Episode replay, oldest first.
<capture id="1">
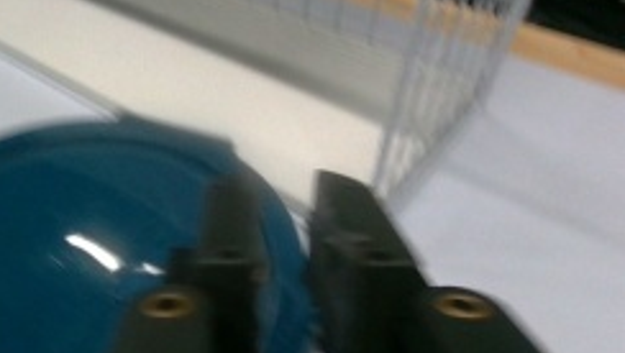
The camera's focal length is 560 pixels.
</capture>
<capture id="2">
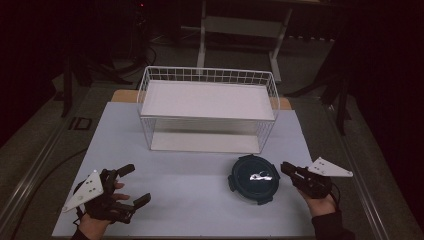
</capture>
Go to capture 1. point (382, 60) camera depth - 14 in.
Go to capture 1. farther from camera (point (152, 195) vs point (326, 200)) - Point (152, 195).
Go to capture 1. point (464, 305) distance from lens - 3 in.
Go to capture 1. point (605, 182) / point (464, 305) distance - 11 in.
